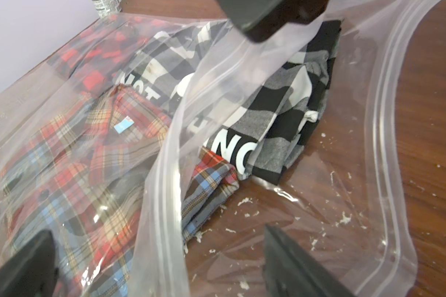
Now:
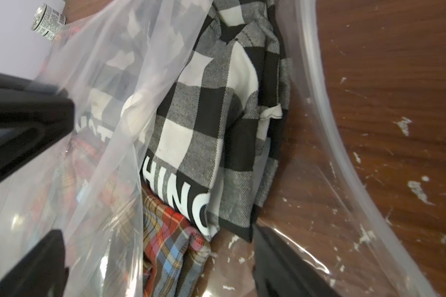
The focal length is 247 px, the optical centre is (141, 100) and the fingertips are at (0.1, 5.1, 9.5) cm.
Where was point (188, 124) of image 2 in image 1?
[244, 105]
